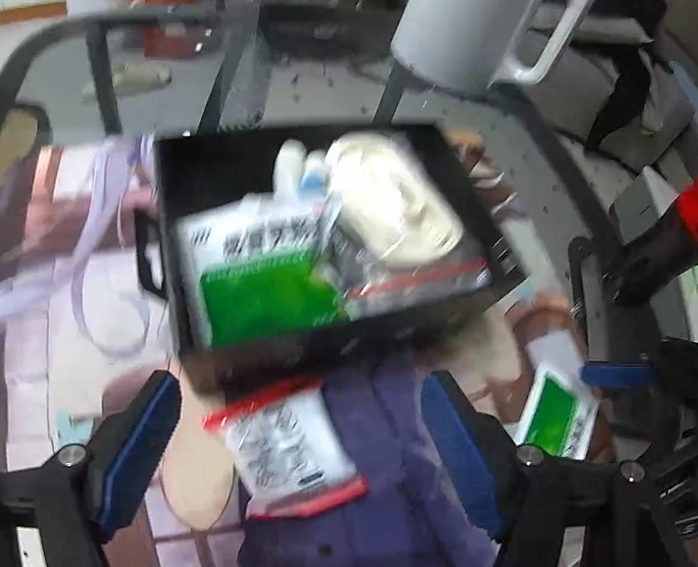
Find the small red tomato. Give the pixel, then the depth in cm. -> No small red tomato in view, so I can't say.
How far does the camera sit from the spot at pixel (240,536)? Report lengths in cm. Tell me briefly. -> Looking through the camera, the spot at pixel (240,536) is about 16.0 cm away.
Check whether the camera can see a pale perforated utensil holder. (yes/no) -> No.
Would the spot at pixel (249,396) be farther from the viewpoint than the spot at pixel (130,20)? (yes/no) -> No.
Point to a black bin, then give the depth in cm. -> (177,180), 18.5 cm
